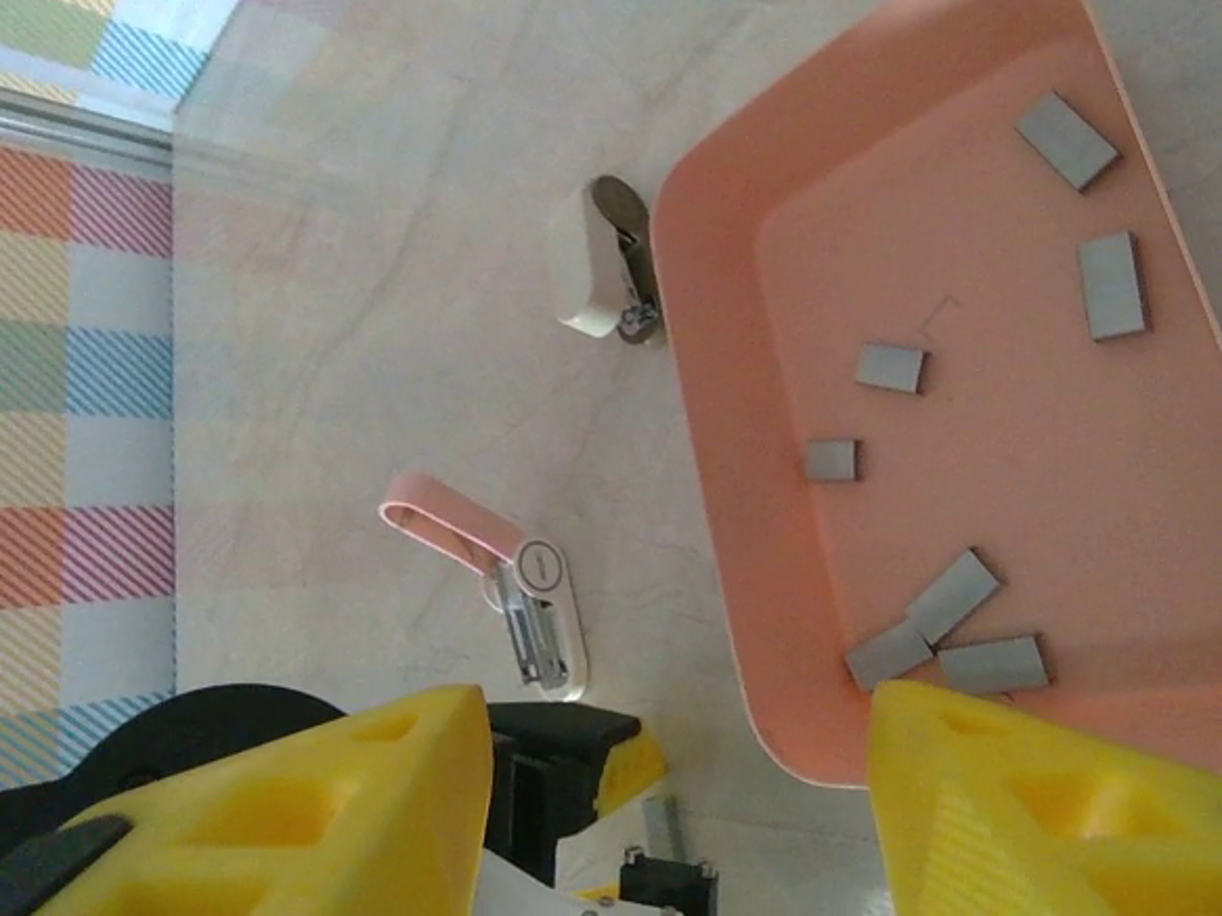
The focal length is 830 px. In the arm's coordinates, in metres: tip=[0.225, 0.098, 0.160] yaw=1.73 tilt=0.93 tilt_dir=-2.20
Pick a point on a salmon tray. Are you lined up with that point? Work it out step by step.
Salmon tray: pixel (734, 539)
Spot straight below the gripper: (1095, 617)
Error right in the image ≈ -0.084 m
Error up in the image ≈ 0.020 m
Image right, in the arm's axes = (cos(yaw), sin(yaw)) = (cos(1.73), sin(1.73)) = (-0.159, 0.987)
Image up, in the arm's axes = (-sin(yaw), cos(yaw)) = (-0.987, -0.159)
Move = error right · image right + error up · image up = -0.084 · (-0.159, 0.987) + 0.020 · (-0.987, -0.159) = (-0.006, -0.086) m
Goal = tip + move = (0.225, 0.098) + (-0.006, -0.086) = (0.219, 0.012) m
Distance to move = √((-0.006)² + (-0.086)²) = 0.086 m
Lined up (within 0.02 m)? 0.086 ≥ 0.02, so no
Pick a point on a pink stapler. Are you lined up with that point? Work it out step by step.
Pink stapler: pixel (493, 571)
Spot straight below the gripper: (1095, 617)
Error right in the image ≈ -0.226 m
Error up in the image ≈ 0.008 m
Image right, in the arm's axes = (cos(yaw), sin(yaw)) = (cos(1.73), sin(1.73)) = (-0.159, 0.987)
Image up, in the arm's axes = (-sin(yaw), cos(yaw)) = (-0.987, -0.159)
Move = error right · image right + error up · image up = -0.226 · (-0.159, 0.987) + 0.008 · (-0.987, -0.159) = (0.028, -0.224) m
Goal = tip + move = (0.225, 0.098) + (0.028, -0.224) = (0.253, -0.126) m
Distance to move = √(0.028² + (-0.224)²) = 0.226 m
Lined up (within 0.02 m)? 0.226 ≥ 0.02, so no
